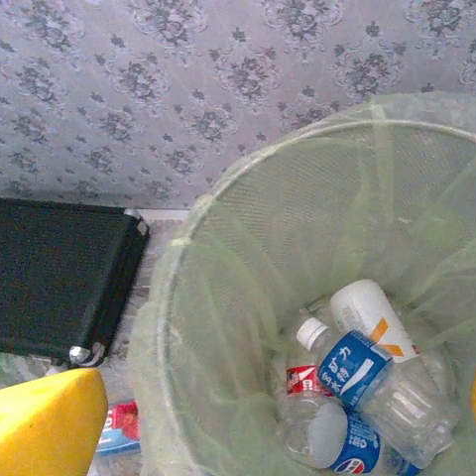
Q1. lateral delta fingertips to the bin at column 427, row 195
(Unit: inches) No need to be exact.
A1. right by 4

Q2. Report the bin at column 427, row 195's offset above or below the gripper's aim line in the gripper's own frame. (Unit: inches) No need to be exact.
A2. down by 1

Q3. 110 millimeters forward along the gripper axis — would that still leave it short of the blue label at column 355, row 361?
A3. Yes.

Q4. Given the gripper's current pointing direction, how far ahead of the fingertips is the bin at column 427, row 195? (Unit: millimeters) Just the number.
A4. 221

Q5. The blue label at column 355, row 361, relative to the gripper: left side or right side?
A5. right

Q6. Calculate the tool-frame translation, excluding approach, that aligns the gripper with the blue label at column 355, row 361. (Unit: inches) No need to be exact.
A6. right by 3, down by 7

